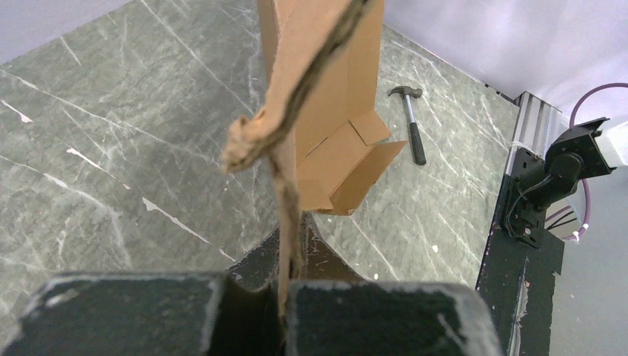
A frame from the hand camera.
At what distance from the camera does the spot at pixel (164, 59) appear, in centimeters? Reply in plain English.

From the viewpoint of this photo, the spot at pixel (164, 59) is 49.8 cm away.

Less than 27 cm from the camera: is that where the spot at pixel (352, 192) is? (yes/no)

no

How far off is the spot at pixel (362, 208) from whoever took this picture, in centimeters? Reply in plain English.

The spot at pixel (362, 208) is at a depth of 46.0 cm.

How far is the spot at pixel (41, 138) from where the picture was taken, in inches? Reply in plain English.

The distance from the camera to the spot at pixel (41, 138) is 15.4 in.

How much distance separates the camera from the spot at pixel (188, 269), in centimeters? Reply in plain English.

The distance between the lens and the spot at pixel (188, 269) is 36.3 cm.

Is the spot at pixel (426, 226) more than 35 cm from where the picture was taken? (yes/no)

yes

